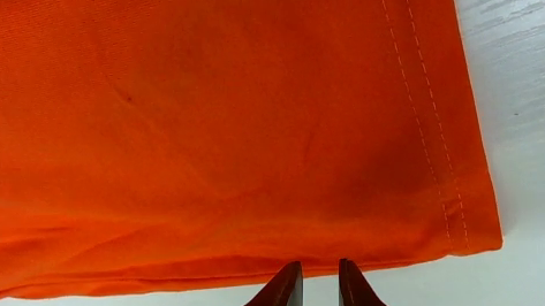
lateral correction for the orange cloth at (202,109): left
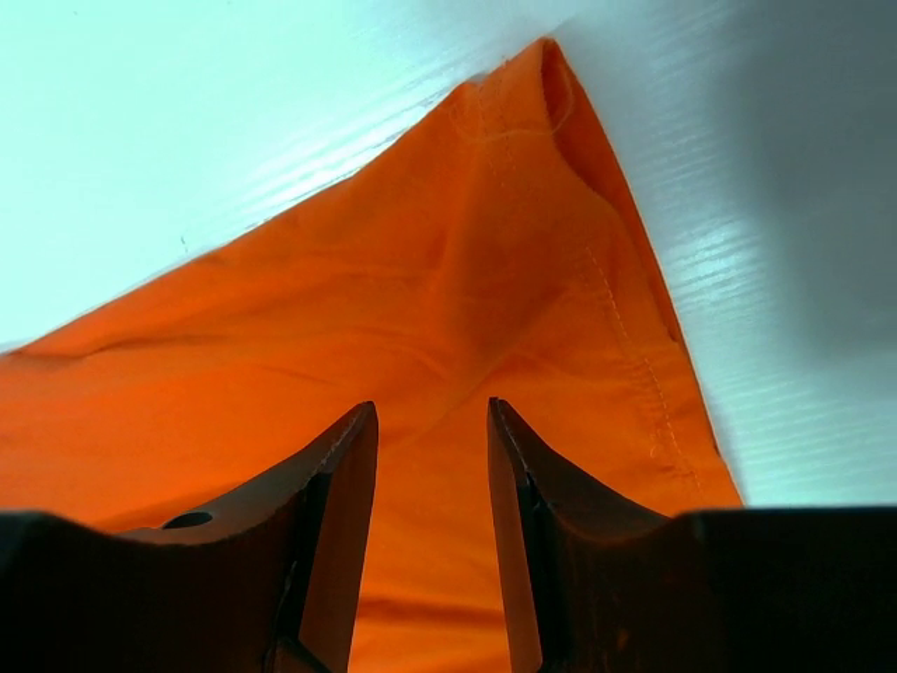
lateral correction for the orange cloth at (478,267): right
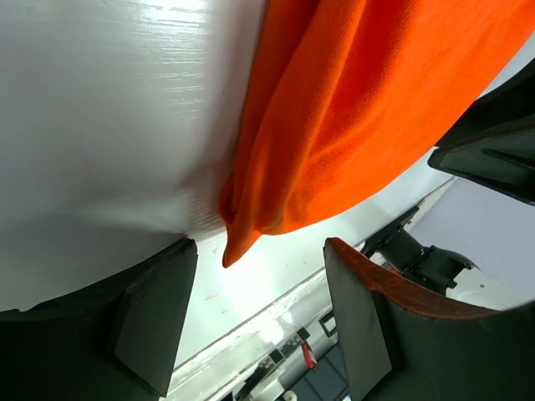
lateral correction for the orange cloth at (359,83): right
